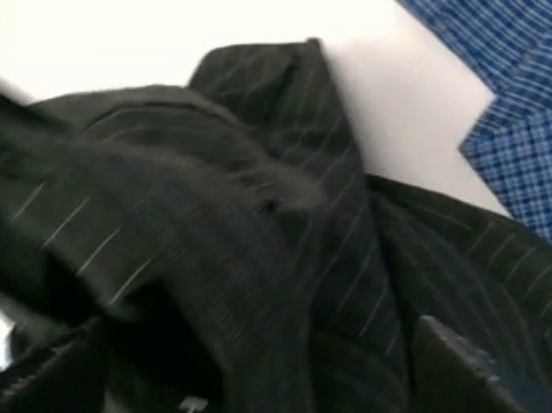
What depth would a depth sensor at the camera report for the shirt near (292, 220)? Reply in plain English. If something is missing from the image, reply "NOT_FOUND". The shirt near (292, 220) lies at roughly 7 inches from the camera.
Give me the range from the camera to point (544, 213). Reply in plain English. Seen from the camera, point (544, 213) lies at a depth of 13 inches.
